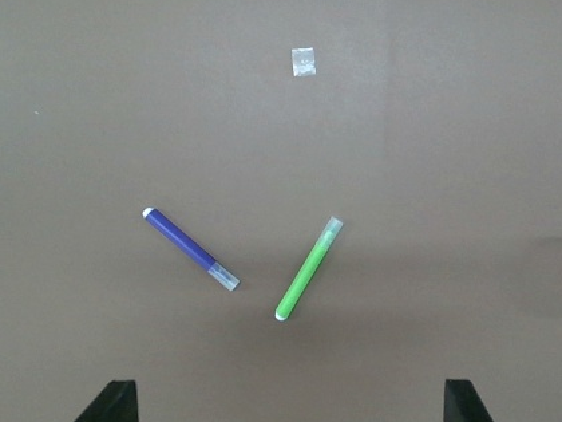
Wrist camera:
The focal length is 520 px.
Q: Would a 20 cm advance of the TCP along its approach vector fall short of the green pen @ 309,269? Write 1 for yes and 0 for no.
A: 1
Q: If the hand keeps moving straight where it points, how far until the fingertips are level with the purple pen @ 190,247, in centimeters?
A: 41.6 cm
Q: How much left-right adjustment before the fingers are lined up with the purple pen @ 190,247, in centimeters?
A: Left by 14.1 cm
